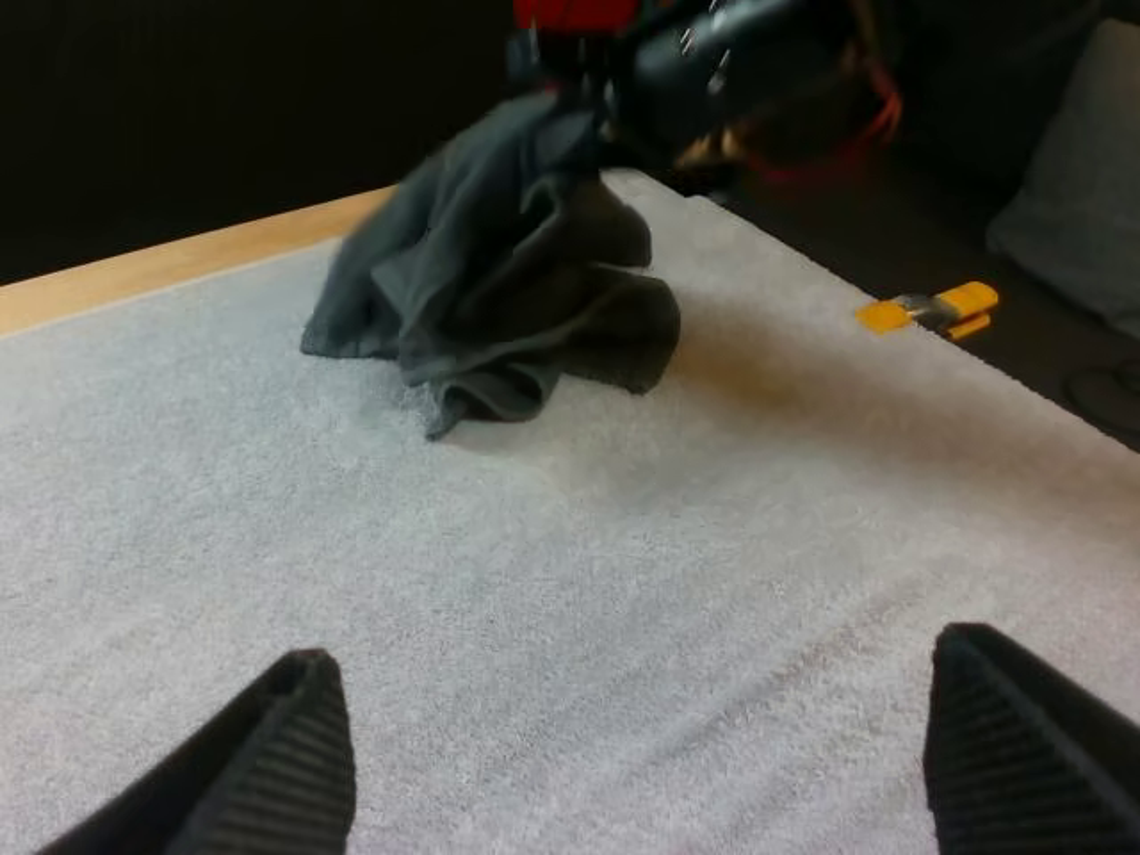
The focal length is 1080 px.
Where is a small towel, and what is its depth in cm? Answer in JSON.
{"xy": [485, 284], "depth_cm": 60.2}
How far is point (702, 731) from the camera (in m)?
0.47
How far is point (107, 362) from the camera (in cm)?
61.5
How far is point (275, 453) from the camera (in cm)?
57.7
